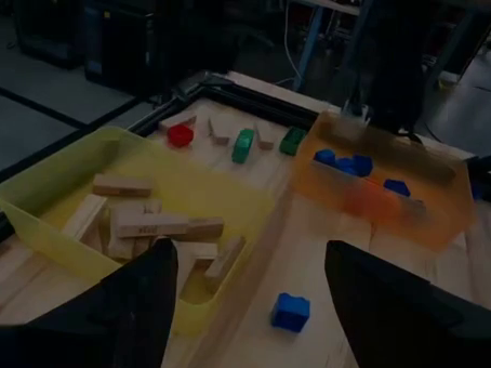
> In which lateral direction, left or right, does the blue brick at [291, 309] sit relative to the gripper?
right
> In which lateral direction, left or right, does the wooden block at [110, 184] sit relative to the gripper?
left
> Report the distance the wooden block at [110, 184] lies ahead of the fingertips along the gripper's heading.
roughly 34.4 cm
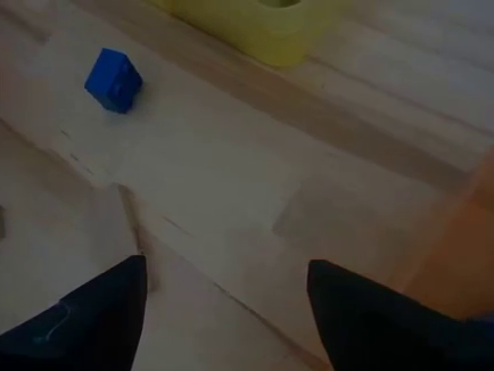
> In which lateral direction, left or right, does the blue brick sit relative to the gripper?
left
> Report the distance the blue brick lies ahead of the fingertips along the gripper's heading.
roughly 16.7 cm
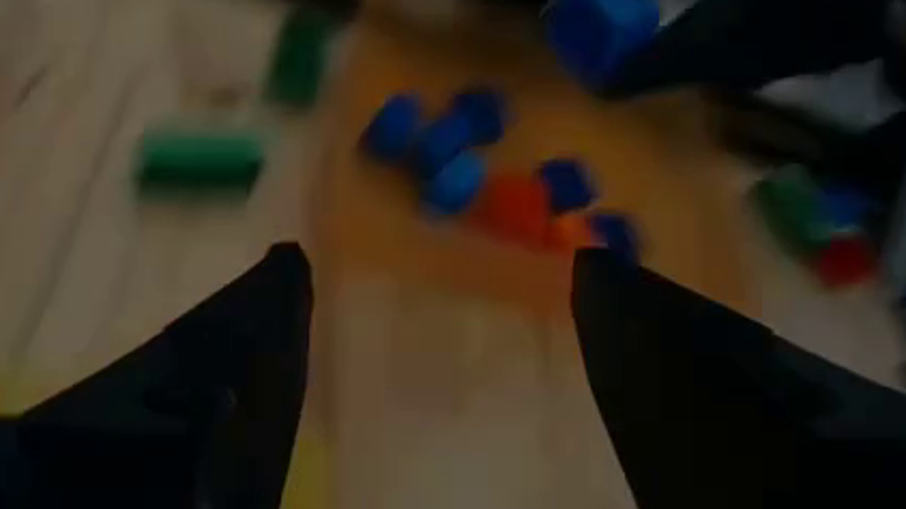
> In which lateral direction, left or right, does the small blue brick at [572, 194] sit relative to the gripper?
right
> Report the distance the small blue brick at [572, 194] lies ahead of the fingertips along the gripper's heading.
roughly 31.7 cm
